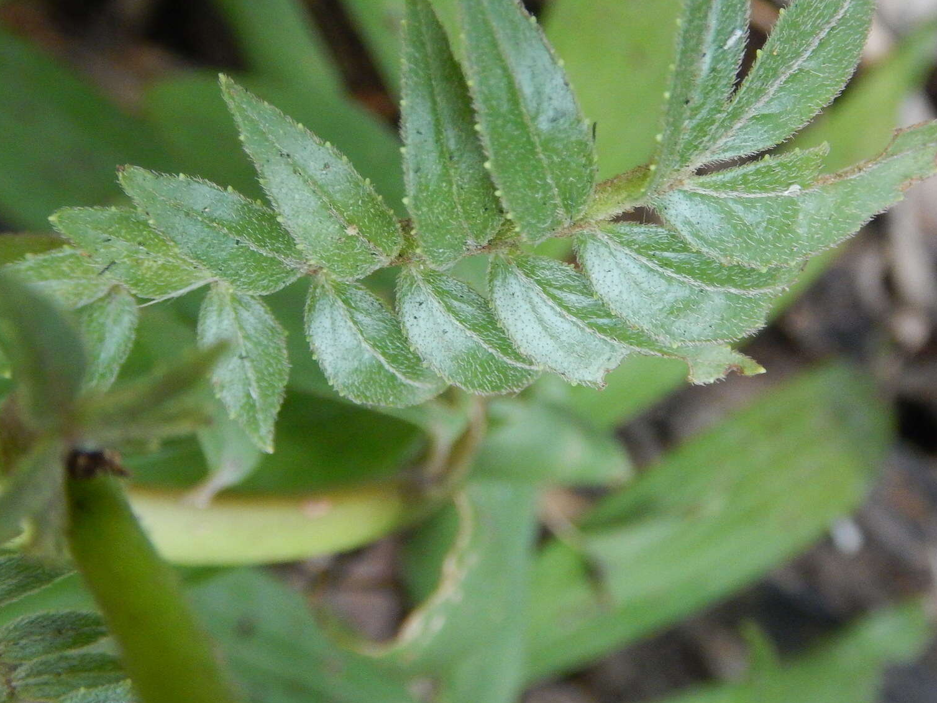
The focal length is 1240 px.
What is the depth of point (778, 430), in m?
0.150
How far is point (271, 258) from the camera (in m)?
0.066
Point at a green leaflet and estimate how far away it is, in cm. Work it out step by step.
Position in the image: (708, 518)
Endpoints: (529, 643), (878, 401)
Apparent size = sqrt((878 - 529)^2 + (643 - 401)^2) = 425 px
Real size ≈ 5.0 cm
Distance from the camera = focal length * real size / apparent size = 1240 * 5.0 / 425 = 14.6 cm
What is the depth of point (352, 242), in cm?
6.5
